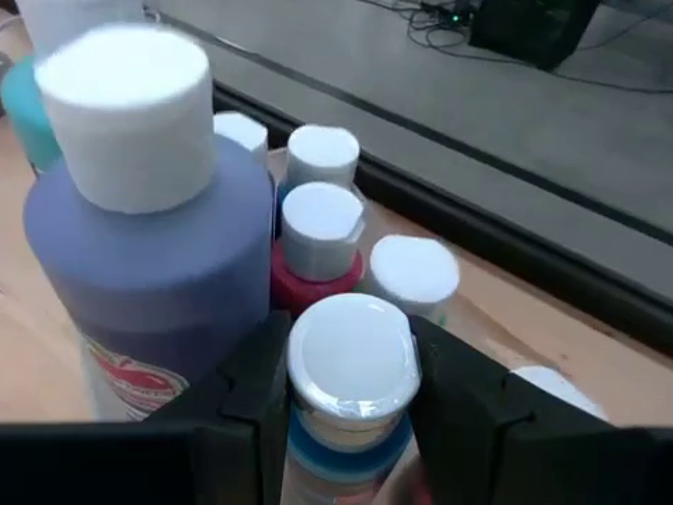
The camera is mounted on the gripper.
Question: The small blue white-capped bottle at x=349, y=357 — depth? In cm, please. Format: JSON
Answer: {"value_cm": 8.6}

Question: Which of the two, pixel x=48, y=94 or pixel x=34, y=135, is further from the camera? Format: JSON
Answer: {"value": "pixel x=34, y=135"}

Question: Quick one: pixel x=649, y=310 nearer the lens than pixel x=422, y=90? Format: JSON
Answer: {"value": true}

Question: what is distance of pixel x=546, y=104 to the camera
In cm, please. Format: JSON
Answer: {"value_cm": 231.1}

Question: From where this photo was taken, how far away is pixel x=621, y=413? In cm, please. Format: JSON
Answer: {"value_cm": 22.9}

